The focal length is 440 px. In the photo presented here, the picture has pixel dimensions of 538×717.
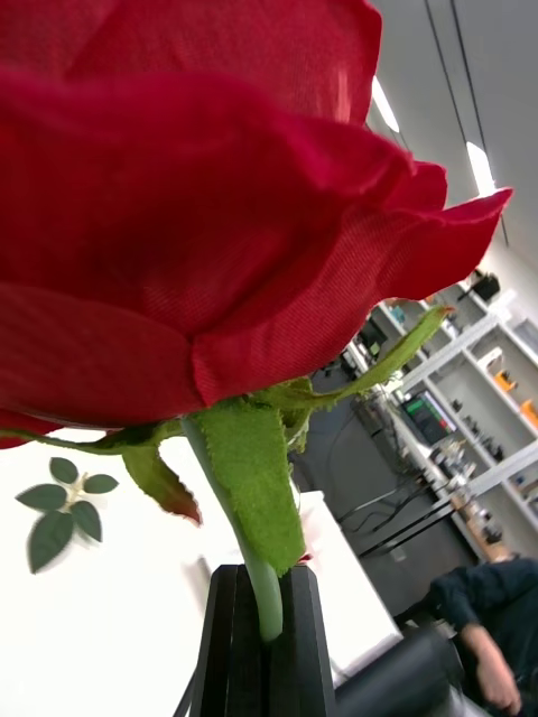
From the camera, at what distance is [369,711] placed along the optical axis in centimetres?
23.8

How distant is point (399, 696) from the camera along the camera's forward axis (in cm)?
24.0

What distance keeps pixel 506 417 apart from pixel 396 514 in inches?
90.55

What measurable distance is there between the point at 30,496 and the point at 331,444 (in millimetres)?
3348

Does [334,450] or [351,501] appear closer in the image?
[351,501]

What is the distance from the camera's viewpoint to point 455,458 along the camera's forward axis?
281.3cm

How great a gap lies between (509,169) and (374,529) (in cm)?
356.3

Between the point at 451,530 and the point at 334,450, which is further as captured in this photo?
the point at 451,530

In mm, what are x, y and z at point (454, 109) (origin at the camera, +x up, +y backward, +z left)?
(2435, -4234, -1828)

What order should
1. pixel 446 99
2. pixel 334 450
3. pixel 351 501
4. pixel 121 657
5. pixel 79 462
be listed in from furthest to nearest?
pixel 446 99, pixel 334 450, pixel 351 501, pixel 79 462, pixel 121 657

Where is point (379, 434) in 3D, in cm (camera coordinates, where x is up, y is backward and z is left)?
(-84.5, -492.4, -126.3)

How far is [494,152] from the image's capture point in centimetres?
418.5

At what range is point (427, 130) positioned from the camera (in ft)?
16.56

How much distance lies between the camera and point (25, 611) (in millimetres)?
432

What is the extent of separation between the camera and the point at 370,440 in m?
4.70

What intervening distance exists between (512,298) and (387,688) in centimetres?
569.8

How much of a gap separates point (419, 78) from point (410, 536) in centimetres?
432.7

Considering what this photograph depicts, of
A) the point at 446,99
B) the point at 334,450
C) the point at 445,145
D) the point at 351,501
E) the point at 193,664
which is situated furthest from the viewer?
the point at 445,145

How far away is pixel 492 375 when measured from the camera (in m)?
5.15

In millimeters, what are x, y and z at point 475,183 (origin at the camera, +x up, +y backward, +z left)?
(2032, -5032, -2414)

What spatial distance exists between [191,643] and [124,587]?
0.11 metres

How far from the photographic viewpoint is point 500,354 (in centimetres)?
515.5

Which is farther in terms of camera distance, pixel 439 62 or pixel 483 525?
pixel 439 62
